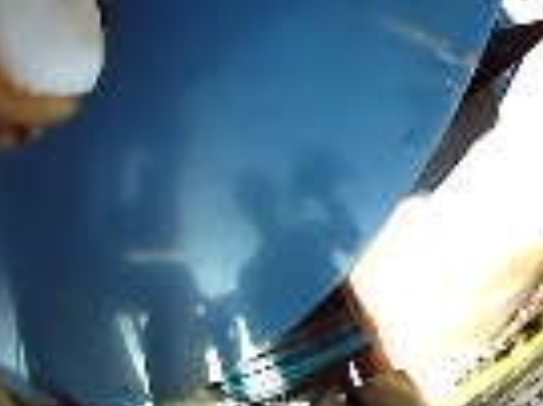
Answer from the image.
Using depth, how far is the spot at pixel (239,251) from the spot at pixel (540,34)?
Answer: Around 0.368 meters.
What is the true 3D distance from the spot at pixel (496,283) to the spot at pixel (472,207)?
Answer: Around 1.628 meters.
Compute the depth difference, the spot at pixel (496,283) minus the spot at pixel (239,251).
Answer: Around 2.332 meters.
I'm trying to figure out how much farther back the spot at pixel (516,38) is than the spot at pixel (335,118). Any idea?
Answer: Around 0.105 meters.
